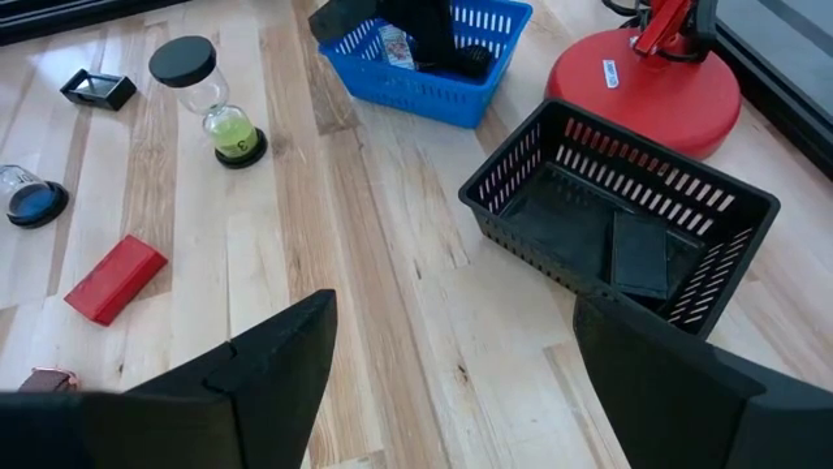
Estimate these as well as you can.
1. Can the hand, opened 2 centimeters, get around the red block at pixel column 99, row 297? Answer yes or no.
no
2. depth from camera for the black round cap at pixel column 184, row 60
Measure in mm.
293 millimeters
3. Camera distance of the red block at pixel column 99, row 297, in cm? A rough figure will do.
30 centimeters
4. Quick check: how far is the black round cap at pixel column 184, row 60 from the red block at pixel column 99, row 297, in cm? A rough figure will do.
18 centimeters
